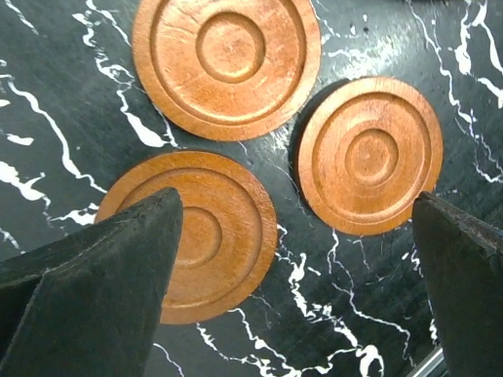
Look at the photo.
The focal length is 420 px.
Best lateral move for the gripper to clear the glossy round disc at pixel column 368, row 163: left.
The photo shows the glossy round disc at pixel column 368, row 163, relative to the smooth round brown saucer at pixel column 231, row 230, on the right.
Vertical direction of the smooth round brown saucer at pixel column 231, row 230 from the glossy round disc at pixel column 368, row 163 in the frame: down
